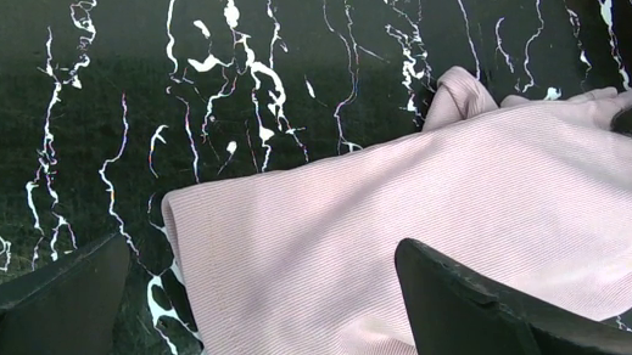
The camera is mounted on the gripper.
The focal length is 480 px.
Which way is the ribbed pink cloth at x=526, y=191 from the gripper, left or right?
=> right
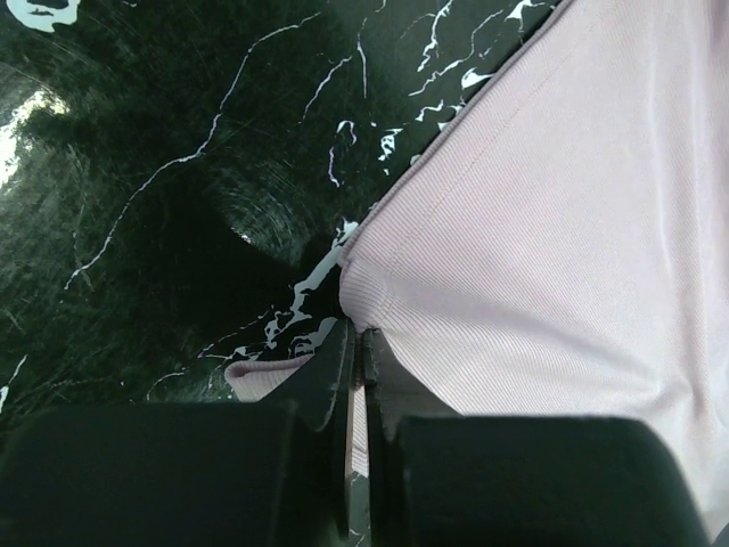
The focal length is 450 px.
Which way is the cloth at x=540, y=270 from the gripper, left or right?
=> right
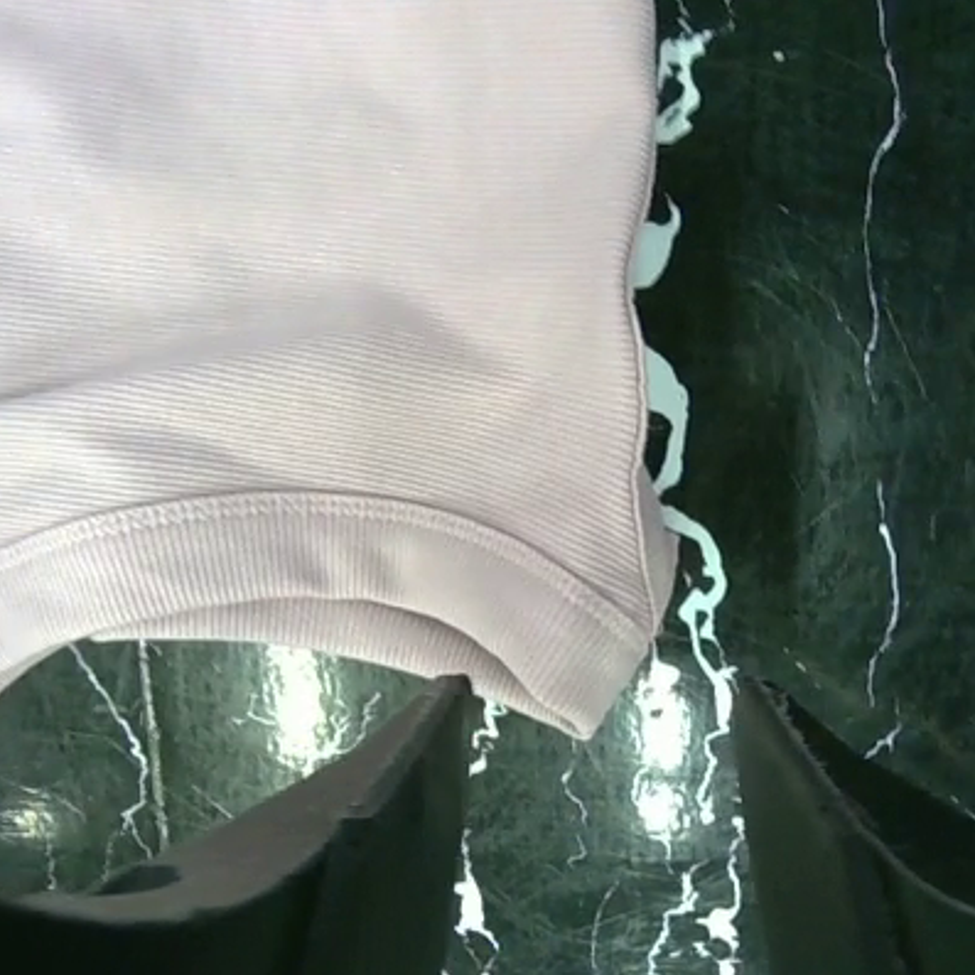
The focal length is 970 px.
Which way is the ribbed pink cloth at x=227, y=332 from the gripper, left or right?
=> left
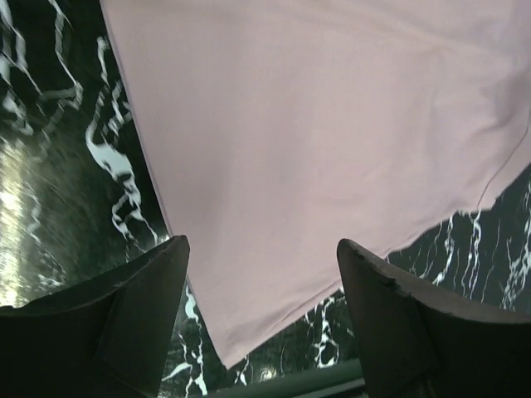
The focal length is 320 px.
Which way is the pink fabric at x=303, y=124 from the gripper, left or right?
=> right
